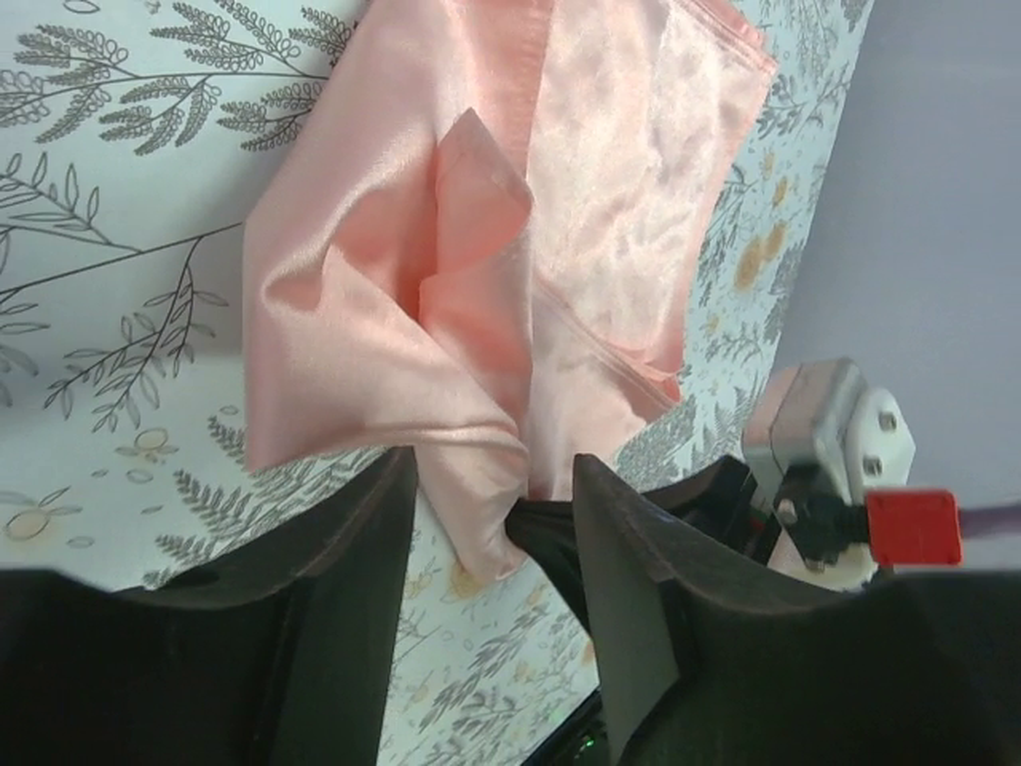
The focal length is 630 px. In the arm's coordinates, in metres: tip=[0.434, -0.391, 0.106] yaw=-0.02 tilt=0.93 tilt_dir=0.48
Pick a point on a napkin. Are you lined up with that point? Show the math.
Napkin: at (607, 193)
Spot straight below the gripper: (404, 420)
Gap right in the image ≈ 0.155 m
Gap up in the image ≈ 0.033 m
Image right, in the arm's axes = (cos(yaw), sin(yaw)) = (cos(-0.02), sin(-0.02)) = (1.000, -0.020)
Image up, in the arm's axes = (-sin(yaw), cos(yaw)) = (0.020, 1.000)
Move = gap right × image right + gap up × image up = 0.155 × (1.000, -0.020) + 0.033 × (0.020, 1.000) = (0.156, 0.030) m
New position = tip + move = (0.434, -0.391) + (0.156, 0.030) = (0.590, -0.361) m
Length of the move = √(0.156² + 0.030²) = 0.159 m
Lined up (within 0.02 m)? 0.159 ≥ 0.02, so no
